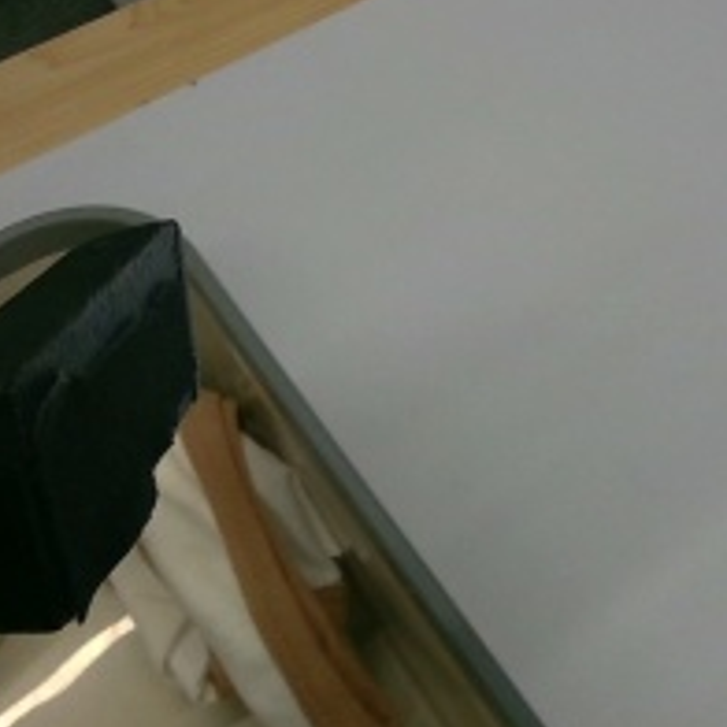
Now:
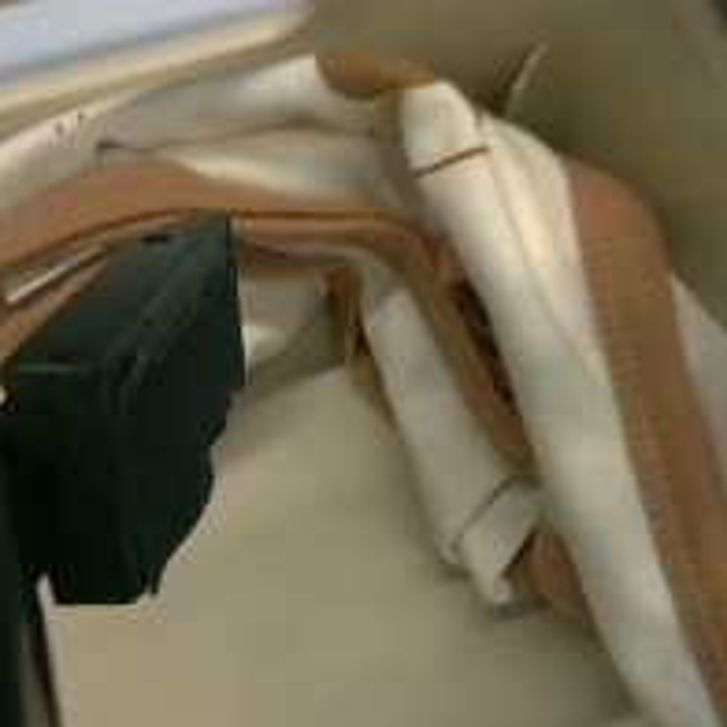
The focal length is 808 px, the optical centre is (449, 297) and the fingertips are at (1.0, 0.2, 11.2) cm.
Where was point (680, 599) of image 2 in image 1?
[268, 642]
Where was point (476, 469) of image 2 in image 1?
[167, 619]
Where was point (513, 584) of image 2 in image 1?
[214, 689]
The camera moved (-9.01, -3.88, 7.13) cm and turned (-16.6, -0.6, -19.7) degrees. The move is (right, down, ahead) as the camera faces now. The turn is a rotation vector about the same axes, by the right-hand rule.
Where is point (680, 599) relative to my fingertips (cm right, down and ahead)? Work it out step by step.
Same point in image 1: (268, 642)
Lens distortion: small
With the camera's turn undone = (268, 642) rotated by (16.6, 0.6, 19.7) degrees = (228, 321)
Disparity in x = 228 - 680 = -452 px
Pixels from centre = 228 - 449 = -221 px
Depth = (focal length * move right - pixels from centre * move ahead) / disparity = (808 * (-9.01) - (-221) * 7.13) / (-452) = (-7280.08 - (-1575.73)) / (-452) = -5704.35 / (-452) = 12.6 cm
Right of the camera = (x - centre x) * depth / focal length = (680 - 449) * 12.6 / 808 = 3.6 cm
Down from the camera = (y - centre y) * depth / focal length = (599 - 297) * 12.6 / 808 = 4.7 cm
From the fingertips = (right, down, depth) - fingertips = (3.6, 4.7, 12.6) - (1.0, 0.2, 11.2) = (2.6, 4.5, 1.4) cm
If I closed now, would that point be between the fingertips? no
